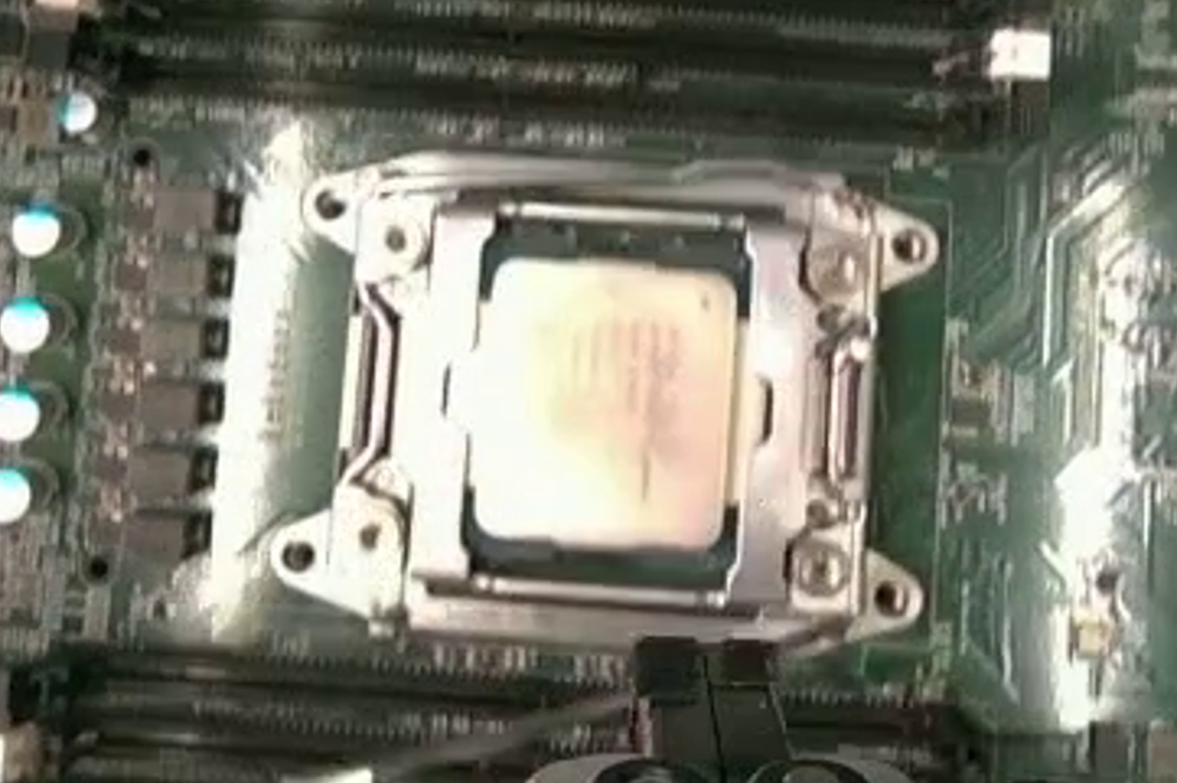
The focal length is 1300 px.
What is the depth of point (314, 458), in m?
0.206
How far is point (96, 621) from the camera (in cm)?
20.4
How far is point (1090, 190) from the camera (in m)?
0.212
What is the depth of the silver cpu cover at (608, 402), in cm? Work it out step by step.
Real size ≈ 8.2 cm
Opposite edges: (346, 392), (867, 412)
Apparent size = √((867 − 346)² + (412 − 392)²) = 521 px
Depth = focal length × real size ÷ apparent size = 1300 × 8.2 ÷ 521 = 20.5 cm
